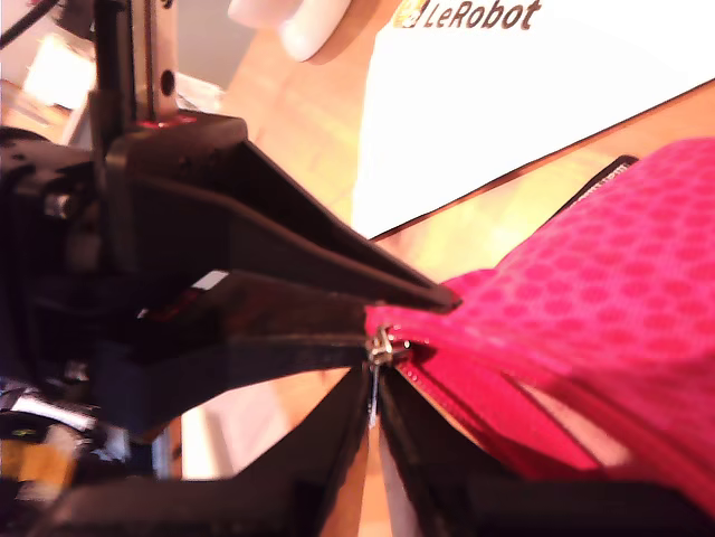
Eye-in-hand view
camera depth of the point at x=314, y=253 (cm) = 12.2
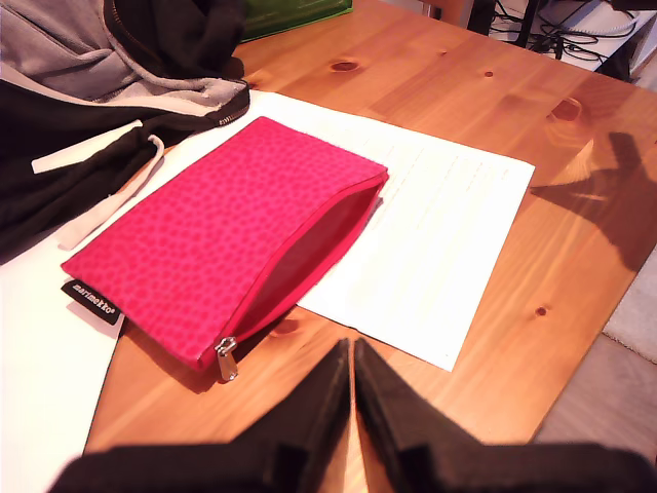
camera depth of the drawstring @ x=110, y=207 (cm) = 37.6
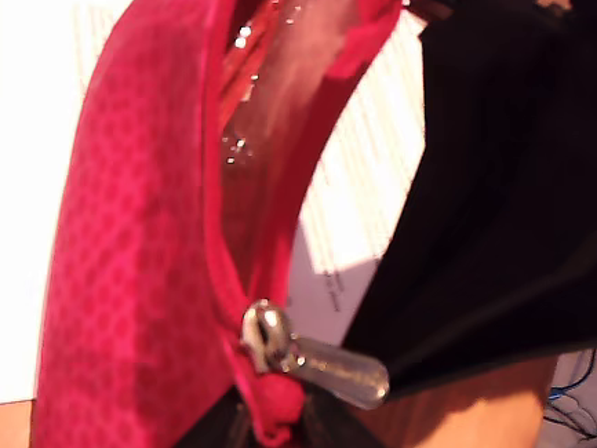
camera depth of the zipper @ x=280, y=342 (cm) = 11.2
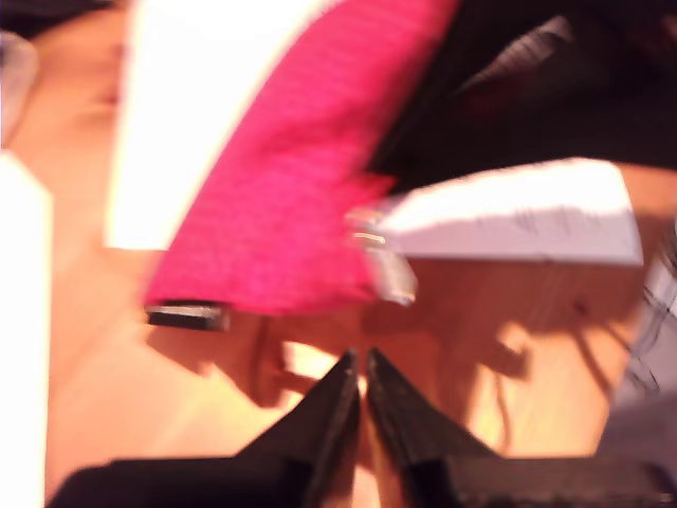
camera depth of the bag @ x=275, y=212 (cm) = 14.6
